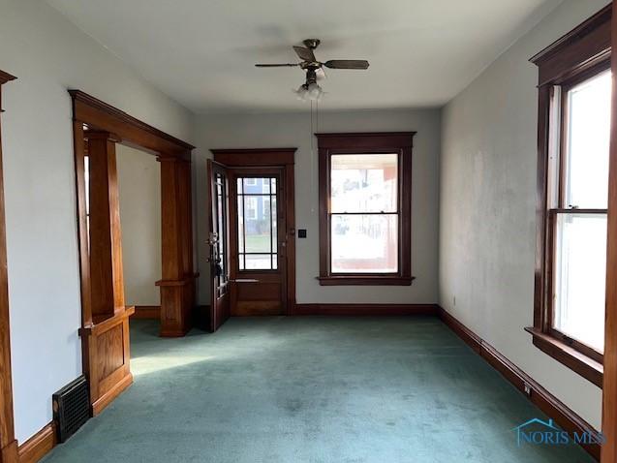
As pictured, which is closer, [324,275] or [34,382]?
[34,382]

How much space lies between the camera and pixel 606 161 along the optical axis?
7.58 feet

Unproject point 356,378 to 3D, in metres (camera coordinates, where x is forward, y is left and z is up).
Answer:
(3.46, -0.41, -1.25)

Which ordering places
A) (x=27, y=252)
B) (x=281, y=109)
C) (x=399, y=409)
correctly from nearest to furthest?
(x=27, y=252), (x=399, y=409), (x=281, y=109)

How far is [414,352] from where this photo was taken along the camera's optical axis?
13.4 ft

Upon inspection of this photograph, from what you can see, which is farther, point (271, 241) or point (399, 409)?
point (271, 241)

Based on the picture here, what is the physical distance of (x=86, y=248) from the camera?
9.51 ft

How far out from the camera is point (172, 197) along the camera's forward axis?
15.5 ft

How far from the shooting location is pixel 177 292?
15.5ft

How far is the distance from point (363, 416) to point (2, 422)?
2.11m

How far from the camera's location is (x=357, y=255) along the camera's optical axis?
5.64 metres

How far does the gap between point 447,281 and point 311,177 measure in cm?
223

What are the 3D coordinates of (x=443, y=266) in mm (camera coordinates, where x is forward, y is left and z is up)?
(5311, -1763, -463)

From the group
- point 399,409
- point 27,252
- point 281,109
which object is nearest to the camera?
point 27,252

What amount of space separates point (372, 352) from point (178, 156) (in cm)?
313

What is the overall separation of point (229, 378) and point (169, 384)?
490mm

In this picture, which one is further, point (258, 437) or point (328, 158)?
point (328, 158)

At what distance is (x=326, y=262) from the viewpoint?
559cm

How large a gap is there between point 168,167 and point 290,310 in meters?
2.48

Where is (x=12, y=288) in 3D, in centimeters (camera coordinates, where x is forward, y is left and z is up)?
(221, 161, -31)

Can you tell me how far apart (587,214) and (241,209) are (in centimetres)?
415

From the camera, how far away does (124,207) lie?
5.55 meters

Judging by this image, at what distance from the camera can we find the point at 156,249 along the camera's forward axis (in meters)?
5.57
